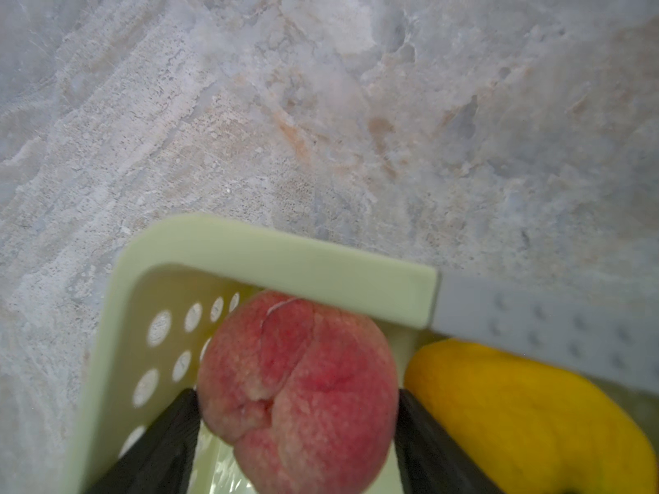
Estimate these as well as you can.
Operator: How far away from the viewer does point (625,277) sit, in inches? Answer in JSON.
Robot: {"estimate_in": 5.2}
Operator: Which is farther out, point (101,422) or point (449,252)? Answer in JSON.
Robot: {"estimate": "point (449,252)"}
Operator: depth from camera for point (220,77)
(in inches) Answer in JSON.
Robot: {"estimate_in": 5.7}
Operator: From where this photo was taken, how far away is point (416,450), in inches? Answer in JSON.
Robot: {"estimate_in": 2.7}
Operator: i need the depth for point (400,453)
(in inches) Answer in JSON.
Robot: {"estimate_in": 2.9}
